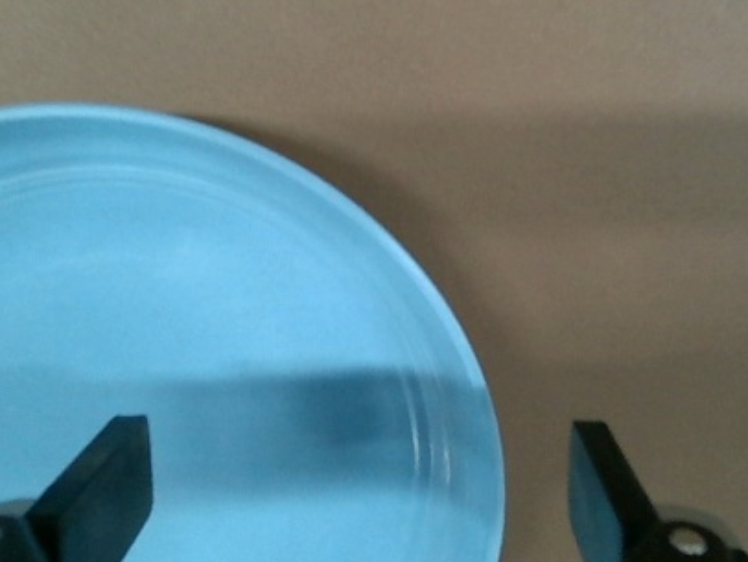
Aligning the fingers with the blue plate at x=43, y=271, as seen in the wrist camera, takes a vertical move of 34mm up.
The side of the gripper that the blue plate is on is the left.
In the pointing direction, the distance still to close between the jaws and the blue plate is 21mm.
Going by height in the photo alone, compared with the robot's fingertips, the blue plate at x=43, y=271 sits higher.
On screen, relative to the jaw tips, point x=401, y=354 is higher.
